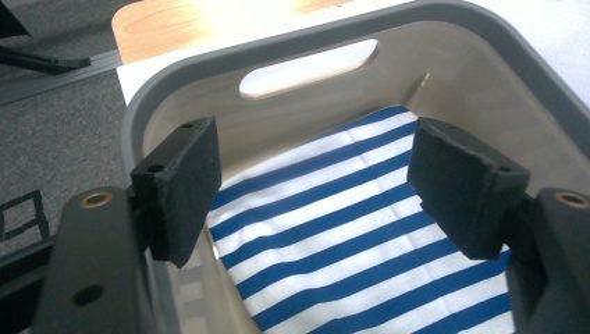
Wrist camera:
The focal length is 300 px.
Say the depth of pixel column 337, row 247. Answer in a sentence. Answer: That's 6.9 in.
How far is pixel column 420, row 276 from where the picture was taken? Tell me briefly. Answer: Somewhere near 6.5 in.
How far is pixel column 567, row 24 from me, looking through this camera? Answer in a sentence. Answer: I'd estimate 11.1 in.
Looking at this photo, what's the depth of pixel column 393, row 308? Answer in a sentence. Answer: It's roughly 6.3 in from the lens.
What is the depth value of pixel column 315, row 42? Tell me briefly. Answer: Approximately 5.8 in.
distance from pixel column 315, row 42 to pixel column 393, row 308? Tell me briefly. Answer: Approximately 5.6 in.
